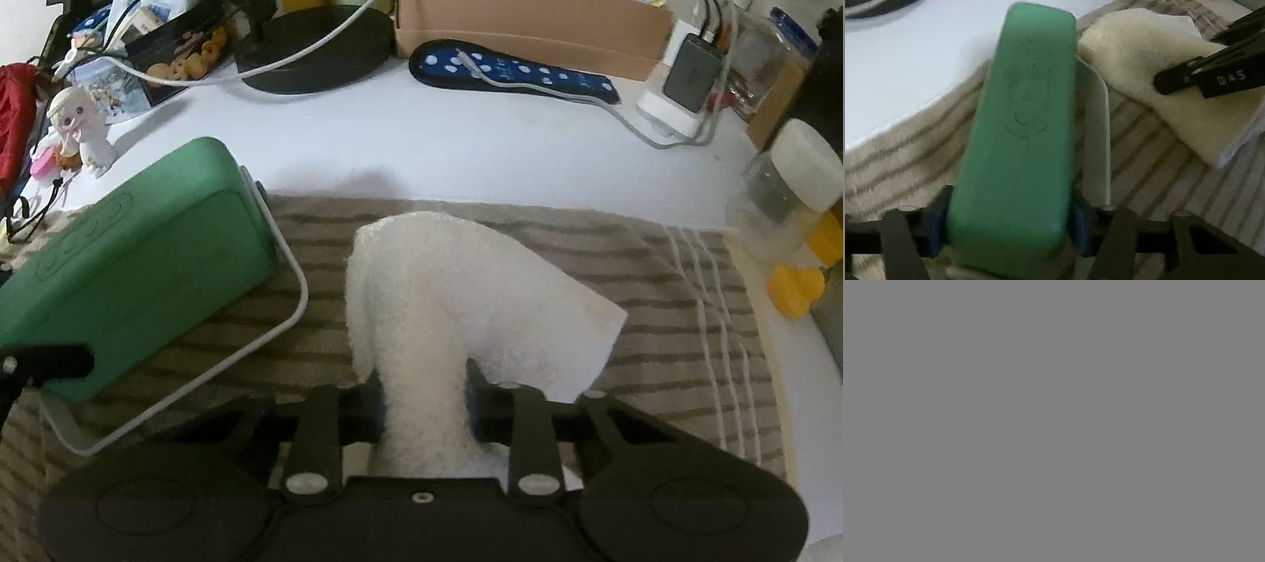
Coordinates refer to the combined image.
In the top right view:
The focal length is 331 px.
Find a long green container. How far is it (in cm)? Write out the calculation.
Location: (1025, 128)
Edge pixels: (971, 128), (1074, 153)
Apparent size = √((1074 - 971)² + (153 - 128)²) = 106 px
Physical size ≈ 4.5 cm
Depth = focal length · physical size / apparent size = 331 · 4.5 / 106 = 14.1 cm
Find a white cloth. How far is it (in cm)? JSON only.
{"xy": [1157, 66], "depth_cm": 23.8}
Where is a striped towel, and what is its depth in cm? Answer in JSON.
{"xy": [871, 168], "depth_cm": 20.9}
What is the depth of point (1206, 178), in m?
0.223
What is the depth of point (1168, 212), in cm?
20.4
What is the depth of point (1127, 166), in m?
0.227
